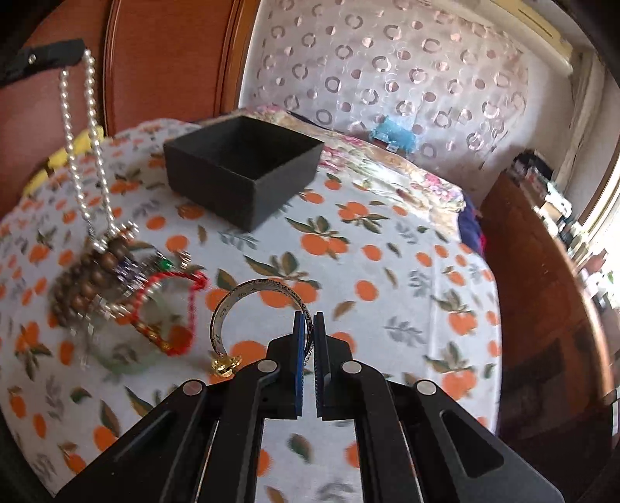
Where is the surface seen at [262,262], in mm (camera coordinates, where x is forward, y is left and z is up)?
(193, 38, -2)

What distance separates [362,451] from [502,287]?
158.4cm

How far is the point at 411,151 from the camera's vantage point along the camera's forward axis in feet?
5.372

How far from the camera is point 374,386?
0.067m

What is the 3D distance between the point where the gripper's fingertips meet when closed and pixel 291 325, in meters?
0.037

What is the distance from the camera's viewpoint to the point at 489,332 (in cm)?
19.6

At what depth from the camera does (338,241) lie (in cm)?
22.9

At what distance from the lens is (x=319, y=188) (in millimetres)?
282

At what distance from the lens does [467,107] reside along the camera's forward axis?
1.257 meters

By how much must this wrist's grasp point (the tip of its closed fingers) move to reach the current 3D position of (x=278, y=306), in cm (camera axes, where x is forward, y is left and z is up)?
(4.2, 2.3, 0.4)

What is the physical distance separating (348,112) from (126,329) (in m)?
2.097

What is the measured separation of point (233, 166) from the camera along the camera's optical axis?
272 mm

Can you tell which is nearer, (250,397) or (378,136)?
(250,397)

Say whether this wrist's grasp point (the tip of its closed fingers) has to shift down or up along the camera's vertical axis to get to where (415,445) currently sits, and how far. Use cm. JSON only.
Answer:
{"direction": "down", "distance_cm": 1.9}

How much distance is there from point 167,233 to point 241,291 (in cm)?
11.3

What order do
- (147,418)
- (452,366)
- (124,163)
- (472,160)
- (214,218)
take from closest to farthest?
(147,418)
(452,366)
(214,218)
(124,163)
(472,160)

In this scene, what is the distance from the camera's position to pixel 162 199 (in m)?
0.215

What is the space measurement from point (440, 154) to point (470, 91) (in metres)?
0.641

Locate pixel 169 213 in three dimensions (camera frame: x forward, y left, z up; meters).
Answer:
(0.205, 0.138, 0.048)

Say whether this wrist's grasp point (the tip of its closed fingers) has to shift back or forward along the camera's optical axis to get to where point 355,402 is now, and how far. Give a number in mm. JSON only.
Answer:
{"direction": "back", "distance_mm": 62}

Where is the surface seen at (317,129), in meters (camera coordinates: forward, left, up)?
(1.238, -0.051, 0.765)

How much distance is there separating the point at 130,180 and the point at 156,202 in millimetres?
74

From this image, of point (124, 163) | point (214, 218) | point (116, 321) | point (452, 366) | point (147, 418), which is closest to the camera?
point (147, 418)

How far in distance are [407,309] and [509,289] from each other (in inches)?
54.47

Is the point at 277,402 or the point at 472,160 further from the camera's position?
the point at 472,160

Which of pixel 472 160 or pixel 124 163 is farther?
pixel 472 160

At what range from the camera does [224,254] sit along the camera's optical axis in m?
0.189
